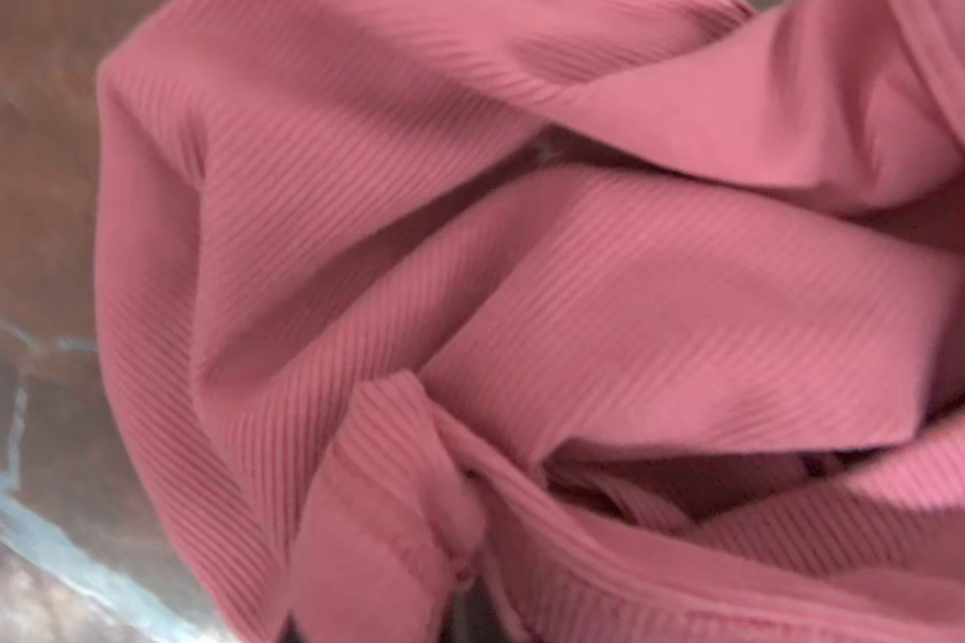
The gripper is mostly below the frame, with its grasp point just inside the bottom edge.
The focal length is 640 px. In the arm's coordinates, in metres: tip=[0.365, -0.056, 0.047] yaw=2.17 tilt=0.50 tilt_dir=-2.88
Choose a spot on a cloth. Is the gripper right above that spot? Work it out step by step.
Cloth: pixel (631, 274)
Going straight down, the gripper lands at: (398, 619)
Error right in the image: about 0.035 m
Error up in the image: about 0.048 m
Image right, in the arm's axes = (cos(yaw), sin(yaw)) = (cos(2.17), sin(2.17)) = (-0.564, 0.826)
Image up, in the arm's axes = (-sin(yaw), cos(yaw)) = (-0.826, -0.564)
Move = error right * image right + error up * image up = 0.035 * (-0.564, 0.826) + 0.048 * (-0.826, -0.564) = (-0.059, 0.002) m
Target = tip + move = (0.365, -0.056) + (-0.059, 0.002) = (0.306, -0.054) m
Length of the move = sqrt((-0.059)^2 + 0.002^2) = 0.059 m
Lined up (within 0.02 m)? 0.059 >= 0.02, so no
